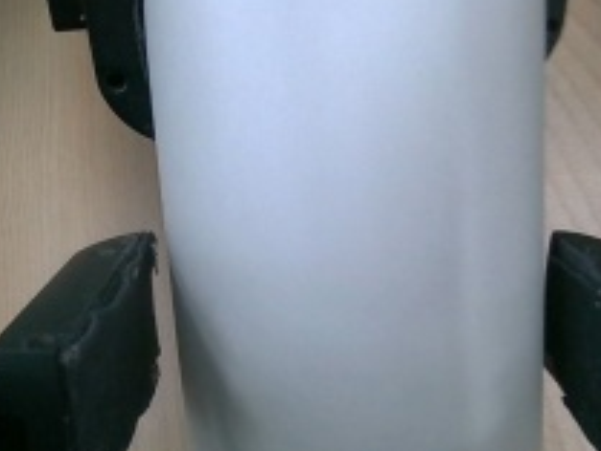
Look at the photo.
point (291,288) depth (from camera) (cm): 7.4
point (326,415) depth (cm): 7.6
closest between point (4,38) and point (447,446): point (447,446)
